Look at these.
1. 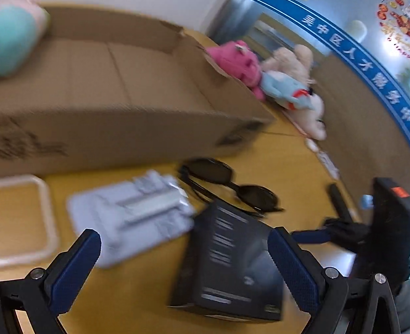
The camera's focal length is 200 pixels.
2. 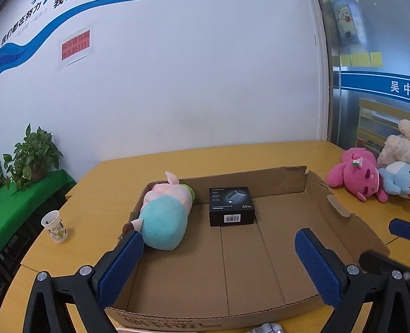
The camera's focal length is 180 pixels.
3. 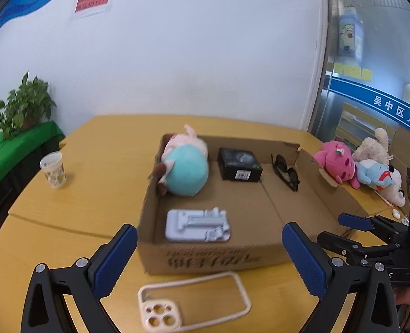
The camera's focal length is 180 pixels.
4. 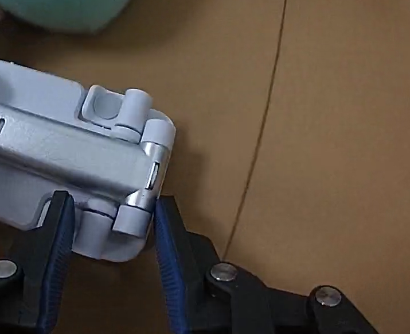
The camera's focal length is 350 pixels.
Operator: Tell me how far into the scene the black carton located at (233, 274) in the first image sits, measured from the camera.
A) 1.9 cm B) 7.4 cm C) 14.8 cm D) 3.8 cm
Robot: C) 14.8 cm
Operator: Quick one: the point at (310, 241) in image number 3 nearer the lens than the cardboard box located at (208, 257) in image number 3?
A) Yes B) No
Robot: A) Yes
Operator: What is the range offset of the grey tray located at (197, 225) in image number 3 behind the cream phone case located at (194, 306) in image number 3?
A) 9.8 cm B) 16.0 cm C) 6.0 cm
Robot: A) 9.8 cm
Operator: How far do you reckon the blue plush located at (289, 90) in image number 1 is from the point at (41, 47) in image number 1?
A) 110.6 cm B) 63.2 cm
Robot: B) 63.2 cm
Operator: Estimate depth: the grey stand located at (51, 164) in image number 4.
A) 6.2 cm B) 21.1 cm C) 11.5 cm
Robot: C) 11.5 cm
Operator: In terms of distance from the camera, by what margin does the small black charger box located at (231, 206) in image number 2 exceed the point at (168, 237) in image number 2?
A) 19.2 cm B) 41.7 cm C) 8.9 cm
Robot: C) 8.9 cm
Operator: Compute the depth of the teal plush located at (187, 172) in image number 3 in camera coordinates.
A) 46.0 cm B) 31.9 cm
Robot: B) 31.9 cm
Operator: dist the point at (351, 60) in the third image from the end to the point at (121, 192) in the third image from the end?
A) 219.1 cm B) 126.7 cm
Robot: B) 126.7 cm
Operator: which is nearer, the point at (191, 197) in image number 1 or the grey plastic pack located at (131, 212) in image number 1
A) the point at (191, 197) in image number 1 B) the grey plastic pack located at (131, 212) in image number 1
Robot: B) the grey plastic pack located at (131, 212) in image number 1
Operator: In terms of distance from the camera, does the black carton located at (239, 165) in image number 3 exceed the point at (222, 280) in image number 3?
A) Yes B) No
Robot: A) Yes
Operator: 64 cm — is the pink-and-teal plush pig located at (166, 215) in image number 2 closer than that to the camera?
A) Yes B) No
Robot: A) Yes
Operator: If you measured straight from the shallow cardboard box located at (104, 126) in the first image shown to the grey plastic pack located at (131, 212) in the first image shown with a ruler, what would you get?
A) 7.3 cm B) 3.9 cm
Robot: A) 7.3 cm
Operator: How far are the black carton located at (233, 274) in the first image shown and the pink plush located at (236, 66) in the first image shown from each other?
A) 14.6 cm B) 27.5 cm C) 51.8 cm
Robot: C) 51.8 cm
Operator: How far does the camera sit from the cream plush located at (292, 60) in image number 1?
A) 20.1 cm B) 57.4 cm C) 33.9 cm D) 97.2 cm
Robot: B) 57.4 cm
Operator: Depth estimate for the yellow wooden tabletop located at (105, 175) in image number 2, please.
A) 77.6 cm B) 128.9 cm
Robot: A) 77.6 cm
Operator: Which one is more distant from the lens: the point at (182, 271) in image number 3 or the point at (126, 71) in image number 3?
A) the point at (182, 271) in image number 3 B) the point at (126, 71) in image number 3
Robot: B) the point at (126, 71) in image number 3
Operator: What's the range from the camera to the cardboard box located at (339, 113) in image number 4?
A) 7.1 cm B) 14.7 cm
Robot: B) 14.7 cm
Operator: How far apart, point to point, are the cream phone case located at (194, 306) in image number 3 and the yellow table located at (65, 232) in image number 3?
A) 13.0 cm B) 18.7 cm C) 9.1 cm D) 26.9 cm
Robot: D) 26.9 cm
